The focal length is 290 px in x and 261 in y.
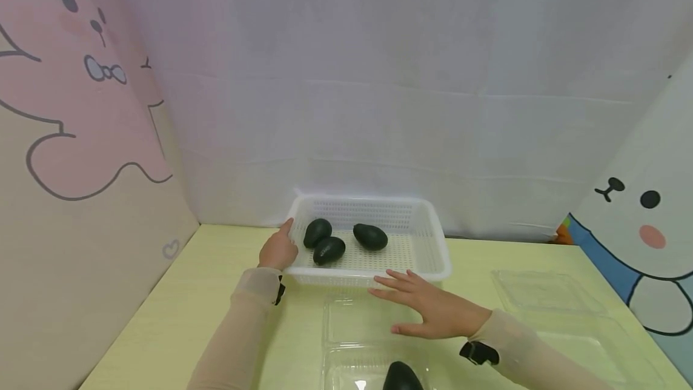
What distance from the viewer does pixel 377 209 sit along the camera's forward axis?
73.3 cm

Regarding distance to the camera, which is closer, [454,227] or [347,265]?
[347,265]

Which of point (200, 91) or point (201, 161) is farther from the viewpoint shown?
point (201, 161)

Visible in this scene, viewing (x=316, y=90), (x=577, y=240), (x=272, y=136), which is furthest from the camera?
(x=577, y=240)

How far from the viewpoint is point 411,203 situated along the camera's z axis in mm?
718

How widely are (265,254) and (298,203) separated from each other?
0.188m

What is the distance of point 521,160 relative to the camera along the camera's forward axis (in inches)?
25.67

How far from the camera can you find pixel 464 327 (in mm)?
383

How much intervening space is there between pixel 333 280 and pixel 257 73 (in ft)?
1.653

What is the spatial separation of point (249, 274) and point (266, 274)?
0.033m

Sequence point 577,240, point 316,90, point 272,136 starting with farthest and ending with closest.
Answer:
point 577,240
point 272,136
point 316,90

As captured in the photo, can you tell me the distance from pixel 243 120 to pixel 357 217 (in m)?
0.367

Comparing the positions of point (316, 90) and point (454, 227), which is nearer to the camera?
point (316, 90)

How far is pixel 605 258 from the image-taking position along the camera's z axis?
0.648 metres

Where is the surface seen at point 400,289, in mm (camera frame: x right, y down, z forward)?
(85, 165, 450)

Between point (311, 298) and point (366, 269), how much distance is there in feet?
0.469

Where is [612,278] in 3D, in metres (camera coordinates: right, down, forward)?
(0.583, 0.203, 0.632)

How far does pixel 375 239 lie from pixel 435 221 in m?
0.145

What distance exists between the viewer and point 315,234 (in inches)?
27.25

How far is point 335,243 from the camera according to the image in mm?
661

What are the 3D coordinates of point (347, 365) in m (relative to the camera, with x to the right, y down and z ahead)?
(0.001, 0.322, 0.486)

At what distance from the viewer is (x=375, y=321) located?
0.551 m

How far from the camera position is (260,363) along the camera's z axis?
0.470 metres
